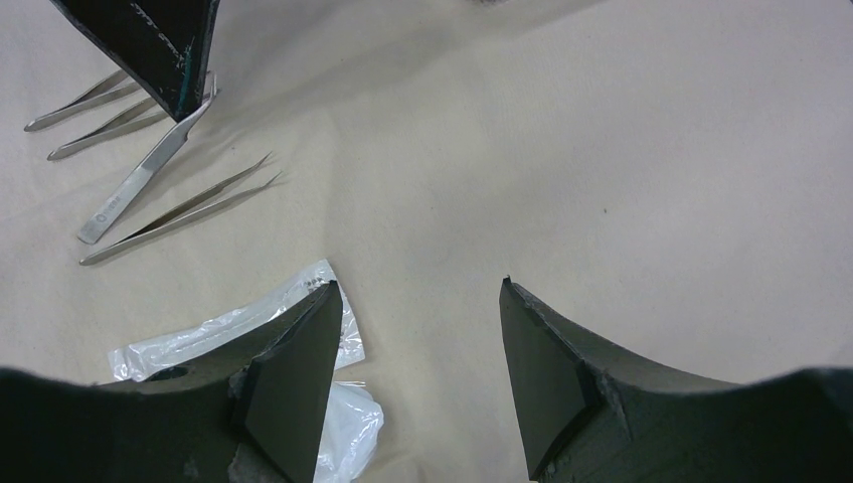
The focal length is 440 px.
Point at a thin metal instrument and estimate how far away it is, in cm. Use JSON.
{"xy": [155, 160], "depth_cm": 25.1}
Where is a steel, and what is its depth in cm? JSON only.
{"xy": [123, 125], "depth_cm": 25.4}
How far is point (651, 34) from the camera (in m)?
0.286
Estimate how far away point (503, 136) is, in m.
0.266
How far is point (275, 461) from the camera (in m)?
0.084
